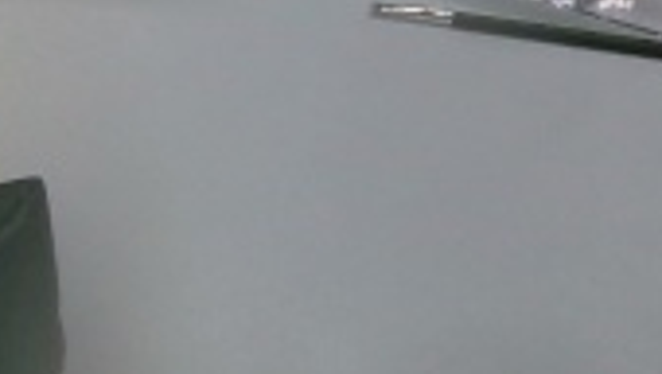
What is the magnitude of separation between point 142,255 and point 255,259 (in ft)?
0.103

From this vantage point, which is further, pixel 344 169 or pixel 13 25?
pixel 13 25

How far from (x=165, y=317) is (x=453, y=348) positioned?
73 millimetres

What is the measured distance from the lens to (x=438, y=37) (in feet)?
1.067

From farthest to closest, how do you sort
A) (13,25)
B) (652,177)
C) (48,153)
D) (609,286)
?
(13,25), (48,153), (652,177), (609,286)

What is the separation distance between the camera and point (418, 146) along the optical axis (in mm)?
268

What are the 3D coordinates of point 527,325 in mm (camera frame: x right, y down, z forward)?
(48, 34, 205)

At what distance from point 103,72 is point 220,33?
0.158 feet

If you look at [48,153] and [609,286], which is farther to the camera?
[48,153]

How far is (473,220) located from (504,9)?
0.134 meters

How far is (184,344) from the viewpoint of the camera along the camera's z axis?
0.689ft

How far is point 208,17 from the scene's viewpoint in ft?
1.143

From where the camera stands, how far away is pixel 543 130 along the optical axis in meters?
0.270

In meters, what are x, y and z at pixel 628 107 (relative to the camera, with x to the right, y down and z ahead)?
(0.100, -0.027, 0.277)

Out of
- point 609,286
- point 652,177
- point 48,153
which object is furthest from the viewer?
point 48,153

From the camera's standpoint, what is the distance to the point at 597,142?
262 mm

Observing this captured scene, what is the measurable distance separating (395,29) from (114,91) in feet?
0.357

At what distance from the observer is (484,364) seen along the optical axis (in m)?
0.197

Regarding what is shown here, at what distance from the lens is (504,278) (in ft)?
0.716

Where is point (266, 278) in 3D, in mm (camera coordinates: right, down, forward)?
(-16, 24, 225)

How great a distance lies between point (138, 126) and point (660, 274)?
0.561 feet

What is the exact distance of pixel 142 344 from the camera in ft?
0.693

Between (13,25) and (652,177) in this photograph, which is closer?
(652,177)
